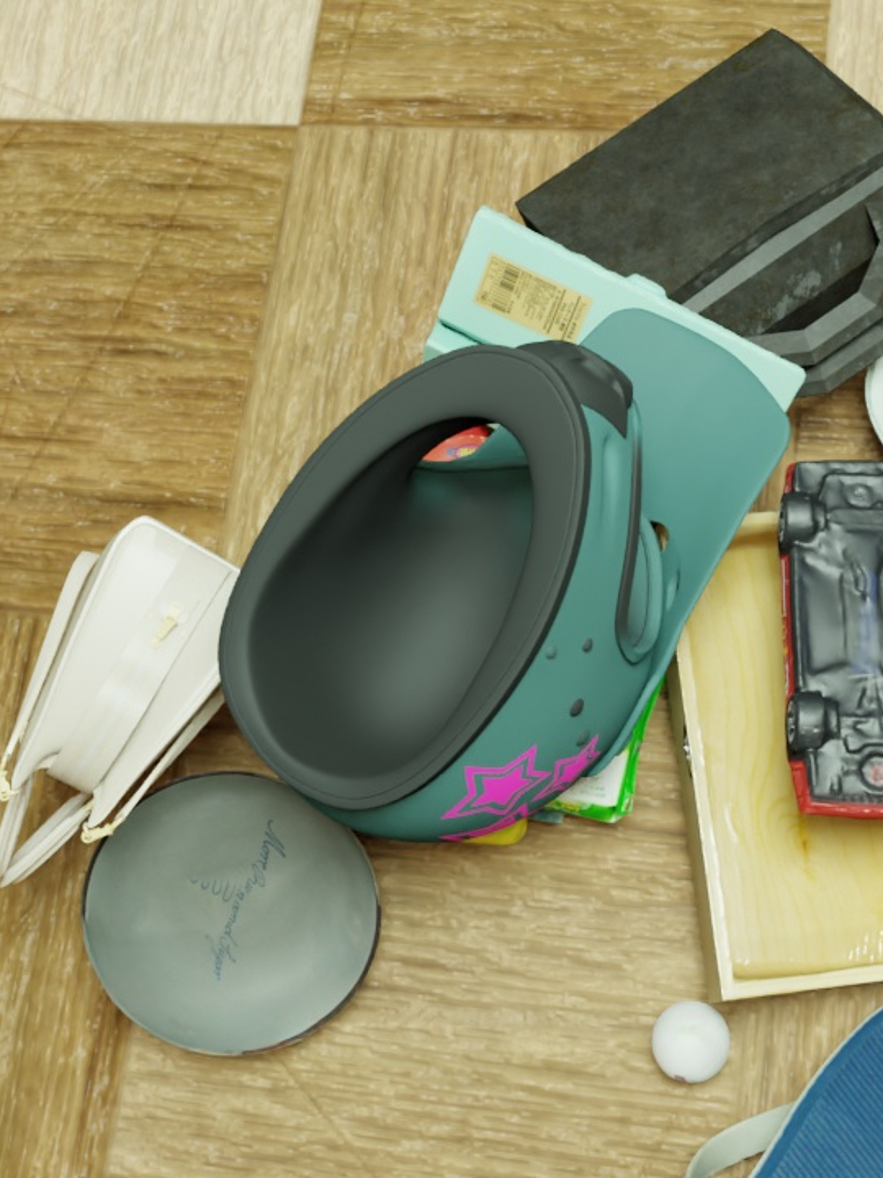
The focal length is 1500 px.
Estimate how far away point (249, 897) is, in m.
0.765
